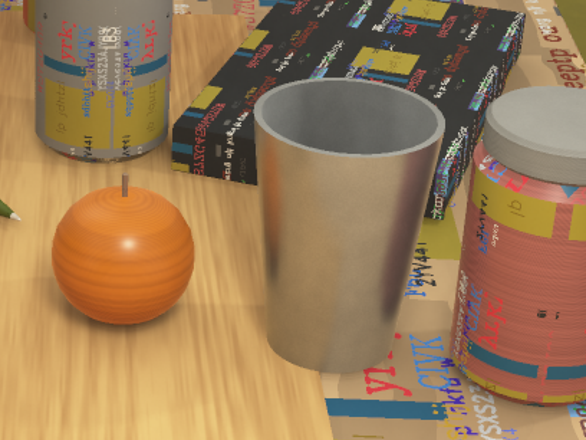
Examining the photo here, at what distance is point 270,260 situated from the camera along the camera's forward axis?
718 mm

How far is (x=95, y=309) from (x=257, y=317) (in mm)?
75

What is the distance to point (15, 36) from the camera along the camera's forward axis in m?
1.026

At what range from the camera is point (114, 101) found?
34.03 inches

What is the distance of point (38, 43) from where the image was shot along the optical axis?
2.857 ft

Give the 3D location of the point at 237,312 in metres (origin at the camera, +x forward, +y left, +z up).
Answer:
(0.767, 0.024, -0.040)

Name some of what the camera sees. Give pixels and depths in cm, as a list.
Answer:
- jar [552, 245]: 68.2 cm

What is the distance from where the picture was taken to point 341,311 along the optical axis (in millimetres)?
712

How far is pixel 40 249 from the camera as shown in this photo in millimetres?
804

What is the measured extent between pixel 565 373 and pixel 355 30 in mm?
340

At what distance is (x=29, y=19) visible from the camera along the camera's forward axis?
3.342 feet

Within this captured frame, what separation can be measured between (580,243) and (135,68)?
27.1cm

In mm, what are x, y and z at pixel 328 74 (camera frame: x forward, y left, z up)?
(940, -19, 77)

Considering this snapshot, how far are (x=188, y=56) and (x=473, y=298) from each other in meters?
0.352

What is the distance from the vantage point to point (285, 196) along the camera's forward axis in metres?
0.692
